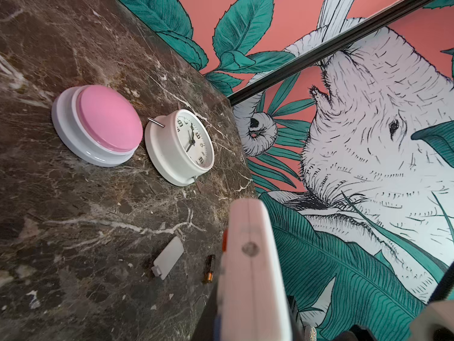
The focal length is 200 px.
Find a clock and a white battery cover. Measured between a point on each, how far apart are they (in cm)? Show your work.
Clock: pixel (183, 147), depth ≈ 28.9 cm
White battery cover: pixel (169, 257), depth ≈ 26.8 cm
Offset across the image ≈ 13.8 cm
Depth offset = 28.9 - 26.8 = 2.1 cm
Total distance = sqrt(offset across the image^2 + depth offset^2) = sqrt(13.8^2 + 2.1^2) = 14.0 cm
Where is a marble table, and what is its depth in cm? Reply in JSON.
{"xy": [54, 220], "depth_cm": 17.5}
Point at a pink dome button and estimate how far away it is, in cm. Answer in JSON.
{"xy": [105, 122], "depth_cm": 21.2}
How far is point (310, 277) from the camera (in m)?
0.703
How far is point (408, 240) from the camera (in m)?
0.606
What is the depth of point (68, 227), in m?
0.183
